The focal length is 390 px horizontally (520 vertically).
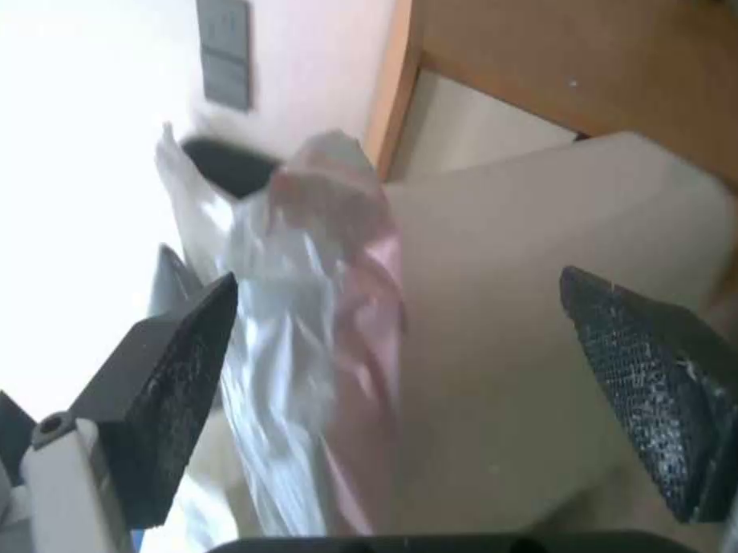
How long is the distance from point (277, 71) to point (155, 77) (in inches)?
9.95

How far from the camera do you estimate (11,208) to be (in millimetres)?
1033

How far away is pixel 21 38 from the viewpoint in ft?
2.391

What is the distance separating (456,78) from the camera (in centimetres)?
32.9

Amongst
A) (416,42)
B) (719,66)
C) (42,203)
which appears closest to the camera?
(416,42)

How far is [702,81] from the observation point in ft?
1.420

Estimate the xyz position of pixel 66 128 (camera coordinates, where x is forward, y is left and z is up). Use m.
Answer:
(0.851, 0.679, 0.250)

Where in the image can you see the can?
[541,323]

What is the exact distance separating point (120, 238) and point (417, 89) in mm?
1036

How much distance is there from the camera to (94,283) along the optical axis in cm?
121.8

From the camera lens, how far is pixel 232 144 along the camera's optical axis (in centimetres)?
83.6

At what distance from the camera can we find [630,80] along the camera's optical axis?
0.391 m

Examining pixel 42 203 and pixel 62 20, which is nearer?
pixel 62 20

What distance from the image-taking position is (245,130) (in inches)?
31.95

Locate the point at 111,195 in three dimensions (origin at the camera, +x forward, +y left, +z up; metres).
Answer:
(0.967, 0.657, 0.154)

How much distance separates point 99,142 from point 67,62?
14.6 centimetres

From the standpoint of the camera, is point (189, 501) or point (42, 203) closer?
point (189, 501)

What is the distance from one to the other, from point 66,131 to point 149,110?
22.6 cm
